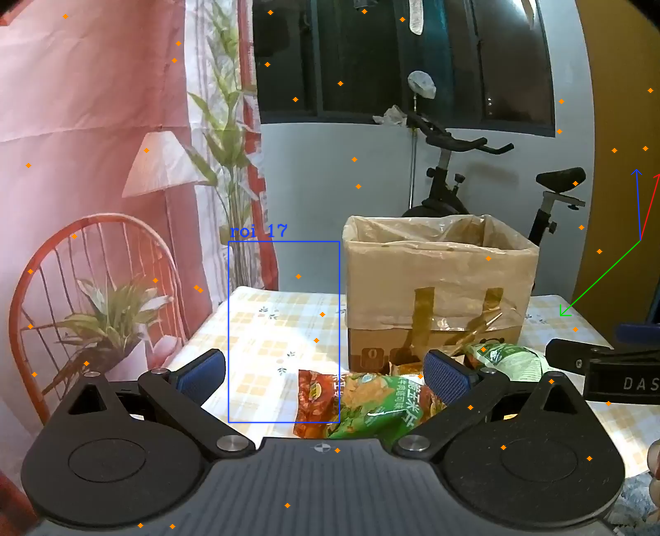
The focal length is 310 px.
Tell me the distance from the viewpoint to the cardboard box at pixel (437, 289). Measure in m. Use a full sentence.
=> Judging by eye, the cardboard box at pixel (437, 289) is 0.41 metres from the camera.
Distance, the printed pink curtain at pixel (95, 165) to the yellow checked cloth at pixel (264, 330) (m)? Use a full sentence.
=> Between the printed pink curtain at pixel (95, 165) and the yellow checked cloth at pixel (264, 330), the distance is 0.45 metres.
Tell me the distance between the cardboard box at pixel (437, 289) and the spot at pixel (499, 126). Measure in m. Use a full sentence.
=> A straight line from the cardboard box at pixel (437, 289) to the spot at pixel (499, 126) would be 1.50 metres long.
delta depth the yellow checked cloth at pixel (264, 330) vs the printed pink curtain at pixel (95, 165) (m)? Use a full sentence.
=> Depth-wise, the yellow checked cloth at pixel (264, 330) exceeds the printed pink curtain at pixel (95, 165) by 0.27 metres.
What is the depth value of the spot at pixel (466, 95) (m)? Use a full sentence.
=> The camera is separated from the spot at pixel (466, 95) by 1.48 metres.
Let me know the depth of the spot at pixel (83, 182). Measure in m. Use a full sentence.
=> The spot at pixel (83, 182) has a depth from the camera of 0.34 metres.
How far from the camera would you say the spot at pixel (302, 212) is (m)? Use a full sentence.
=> The estimated depth of the spot at pixel (302, 212) from the camera is 1.43 metres.
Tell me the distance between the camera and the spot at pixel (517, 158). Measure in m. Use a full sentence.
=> Judging by eye, the spot at pixel (517, 158) is 1.24 metres from the camera.
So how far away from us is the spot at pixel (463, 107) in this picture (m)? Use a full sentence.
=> Relative to the camera, the spot at pixel (463, 107) sits at a depth of 1.53 metres.
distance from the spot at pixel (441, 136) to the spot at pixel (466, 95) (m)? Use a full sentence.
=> The segment joining the spot at pixel (441, 136) and the spot at pixel (466, 95) has a length of 0.57 metres.
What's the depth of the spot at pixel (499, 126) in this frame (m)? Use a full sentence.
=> Seen from the camera, the spot at pixel (499, 126) lies at a depth of 1.34 metres.
